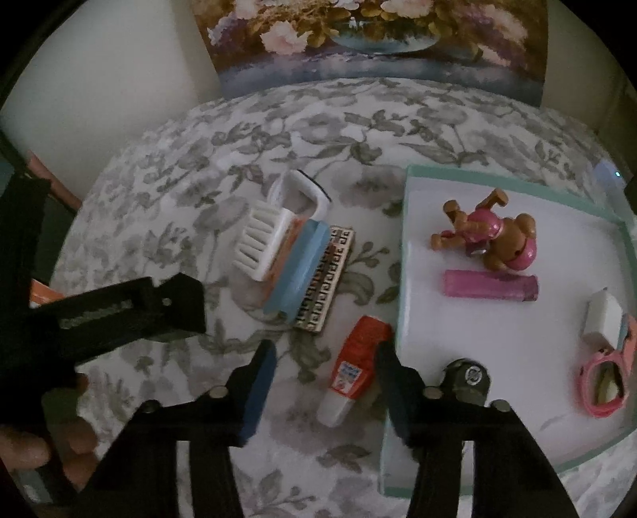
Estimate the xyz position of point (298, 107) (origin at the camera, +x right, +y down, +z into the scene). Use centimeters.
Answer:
(-3.4, -24.3, 28.2)

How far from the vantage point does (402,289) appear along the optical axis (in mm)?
138

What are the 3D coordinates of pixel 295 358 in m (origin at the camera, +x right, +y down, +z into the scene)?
(-0.019, 0.055, 0.166)

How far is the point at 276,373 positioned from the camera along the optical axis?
0.540 feet

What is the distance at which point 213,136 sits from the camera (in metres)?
0.31

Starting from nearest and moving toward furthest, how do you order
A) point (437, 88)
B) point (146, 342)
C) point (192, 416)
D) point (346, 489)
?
point (192, 416)
point (346, 489)
point (146, 342)
point (437, 88)

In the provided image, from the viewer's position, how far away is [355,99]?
26.6 cm

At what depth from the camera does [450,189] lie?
17.6 centimetres

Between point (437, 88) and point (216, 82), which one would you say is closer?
point (437, 88)

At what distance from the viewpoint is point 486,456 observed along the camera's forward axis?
49 millimetres

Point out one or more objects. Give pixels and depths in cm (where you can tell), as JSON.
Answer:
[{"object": "pink lighter", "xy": [490, 285], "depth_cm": 14.2}, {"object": "teal-rimmed white tray", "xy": [403, 279], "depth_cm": 13.9}, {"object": "dark toy car", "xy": [466, 379], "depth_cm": 11.8}, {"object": "toy dog", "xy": [486, 239], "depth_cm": 13.5}, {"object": "white brush", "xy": [259, 243], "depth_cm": 15.3}, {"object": "white charger", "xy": [601, 315]}]

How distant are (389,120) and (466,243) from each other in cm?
18.3

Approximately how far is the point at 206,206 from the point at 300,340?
0.18 meters

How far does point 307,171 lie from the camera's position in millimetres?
224

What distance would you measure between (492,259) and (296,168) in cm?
19.7

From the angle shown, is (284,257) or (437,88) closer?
(284,257)

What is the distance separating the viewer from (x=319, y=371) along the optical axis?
0.522ft

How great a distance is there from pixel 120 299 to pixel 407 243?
0.595ft
